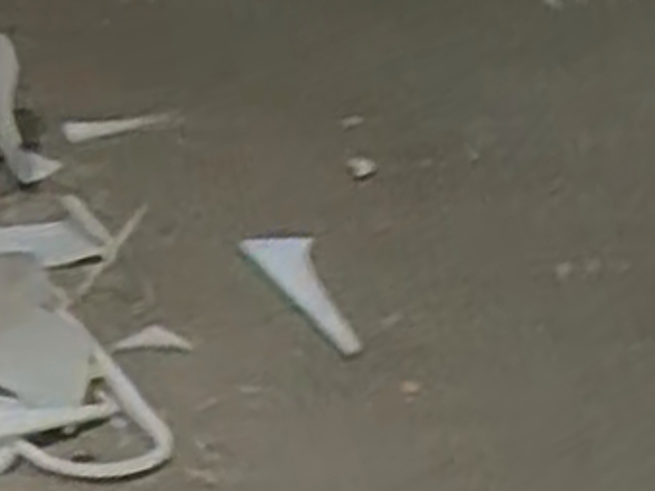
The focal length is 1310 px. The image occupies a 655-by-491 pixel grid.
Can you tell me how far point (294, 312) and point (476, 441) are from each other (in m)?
0.23

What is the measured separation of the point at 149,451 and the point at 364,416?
19.0cm

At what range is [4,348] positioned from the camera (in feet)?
3.60

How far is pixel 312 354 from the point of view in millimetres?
1174

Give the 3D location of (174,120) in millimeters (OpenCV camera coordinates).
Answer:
(-183, -149, 1573)

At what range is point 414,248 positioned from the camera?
1.31m

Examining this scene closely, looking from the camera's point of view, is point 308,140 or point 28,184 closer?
point 28,184

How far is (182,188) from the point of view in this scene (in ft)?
4.74

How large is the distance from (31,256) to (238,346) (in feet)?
0.73

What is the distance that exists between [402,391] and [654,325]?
0.876 ft

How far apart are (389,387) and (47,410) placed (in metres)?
0.30

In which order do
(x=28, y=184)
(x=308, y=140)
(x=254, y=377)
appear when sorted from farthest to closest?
(x=308, y=140) → (x=28, y=184) → (x=254, y=377)

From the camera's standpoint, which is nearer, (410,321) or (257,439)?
(257,439)

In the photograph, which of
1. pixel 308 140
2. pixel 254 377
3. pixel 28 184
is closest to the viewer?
pixel 254 377

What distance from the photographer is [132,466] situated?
39.78 inches

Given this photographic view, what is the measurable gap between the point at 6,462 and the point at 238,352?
0.25m

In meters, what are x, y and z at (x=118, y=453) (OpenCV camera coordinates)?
(-0.163, 0.162, 1.019)

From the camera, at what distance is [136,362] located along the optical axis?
111.7 cm

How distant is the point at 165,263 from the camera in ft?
4.23

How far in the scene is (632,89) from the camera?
179.4 cm

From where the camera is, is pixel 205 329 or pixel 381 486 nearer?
pixel 381 486

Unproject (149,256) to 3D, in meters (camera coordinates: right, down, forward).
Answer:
(-0.176, 0.011, 1.298)

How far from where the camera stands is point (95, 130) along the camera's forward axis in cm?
153.5
